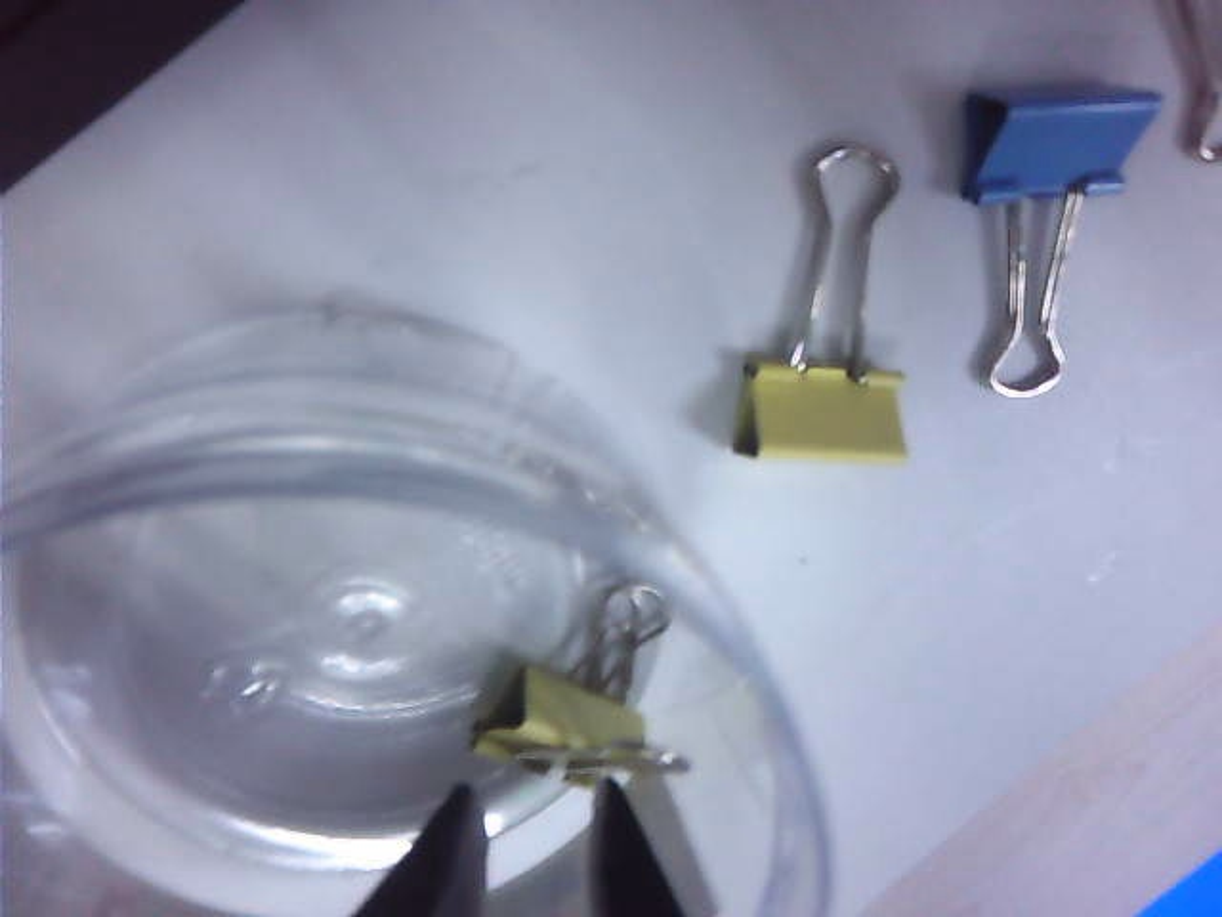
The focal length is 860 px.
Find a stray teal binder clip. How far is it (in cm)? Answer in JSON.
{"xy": [1037, 142], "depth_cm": 12.9}
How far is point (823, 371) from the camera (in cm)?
13.9
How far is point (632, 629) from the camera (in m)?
0.151
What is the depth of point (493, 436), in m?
0.134
